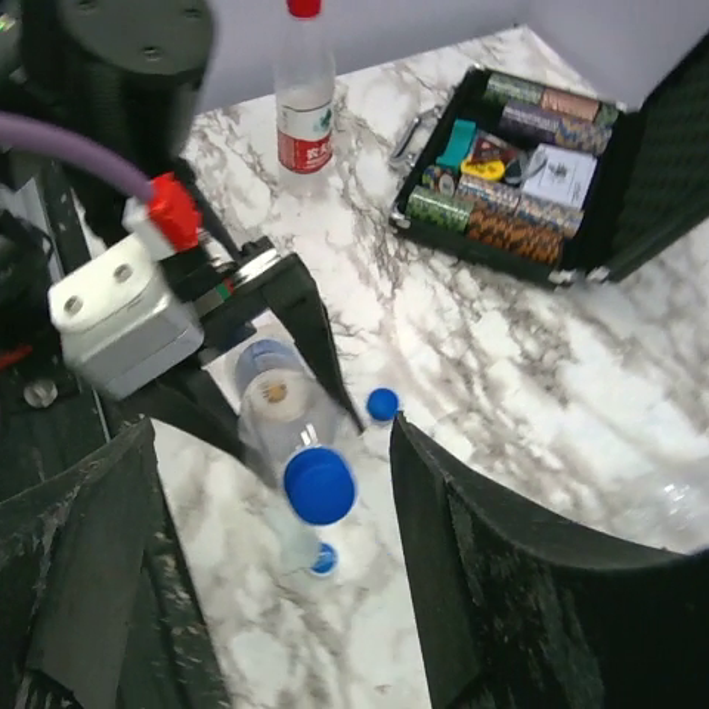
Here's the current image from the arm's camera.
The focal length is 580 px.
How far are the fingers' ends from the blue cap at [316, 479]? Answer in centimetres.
10.1 cm

